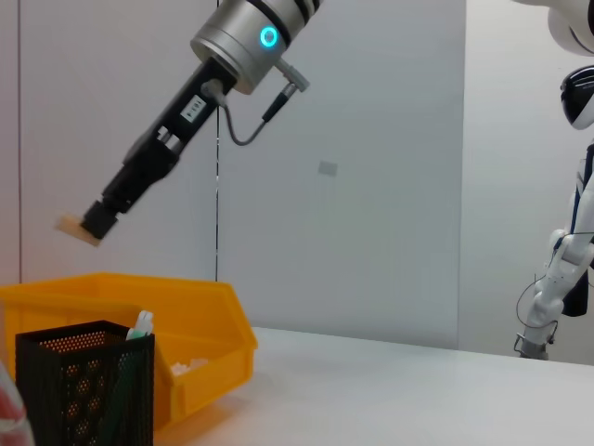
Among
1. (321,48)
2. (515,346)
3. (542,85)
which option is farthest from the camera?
(542,85)

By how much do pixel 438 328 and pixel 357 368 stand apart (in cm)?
19.6

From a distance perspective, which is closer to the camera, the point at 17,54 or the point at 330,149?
the point at 17,54

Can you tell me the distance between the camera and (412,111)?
85.4 cm

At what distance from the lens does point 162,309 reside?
0.62 m

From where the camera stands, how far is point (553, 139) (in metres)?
2.26

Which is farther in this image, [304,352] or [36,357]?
[304,352]

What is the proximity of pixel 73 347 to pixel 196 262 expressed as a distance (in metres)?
0.47

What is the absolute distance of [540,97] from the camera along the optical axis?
2261mm

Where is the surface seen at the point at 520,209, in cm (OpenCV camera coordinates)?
(92.8, -6.6, 230.7)

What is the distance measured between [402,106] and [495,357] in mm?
384

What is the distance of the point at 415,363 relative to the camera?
0.73 m

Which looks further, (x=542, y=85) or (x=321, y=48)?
(x=542, y=85)

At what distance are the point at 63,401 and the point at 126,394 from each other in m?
0.05

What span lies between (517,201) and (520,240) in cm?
15.9

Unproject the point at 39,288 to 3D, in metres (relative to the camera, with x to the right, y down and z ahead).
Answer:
(-0.259, 0.065, 0.589)

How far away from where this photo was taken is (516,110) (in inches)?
89.95

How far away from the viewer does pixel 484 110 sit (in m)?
2.31

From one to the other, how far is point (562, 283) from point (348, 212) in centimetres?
117.5

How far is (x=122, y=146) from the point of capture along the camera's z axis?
2.424 ft

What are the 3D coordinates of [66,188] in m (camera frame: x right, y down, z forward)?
(-0.257, -0.043, 0.654)

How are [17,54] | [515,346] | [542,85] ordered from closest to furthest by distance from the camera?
[17,54]
[515,346]
[542,85]

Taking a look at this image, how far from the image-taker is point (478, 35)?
2.31 meters
